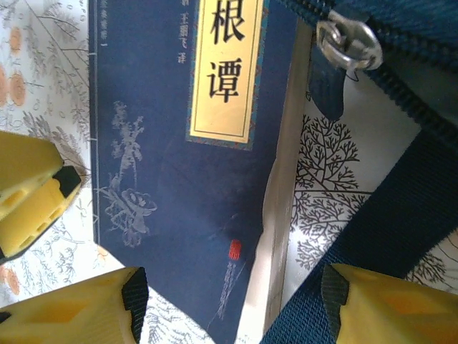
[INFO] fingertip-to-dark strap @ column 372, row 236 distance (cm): 5.0
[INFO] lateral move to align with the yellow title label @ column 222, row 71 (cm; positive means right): -0.4
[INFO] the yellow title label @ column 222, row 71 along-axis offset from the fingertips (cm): 4.6
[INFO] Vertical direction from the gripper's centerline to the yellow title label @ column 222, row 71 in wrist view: up
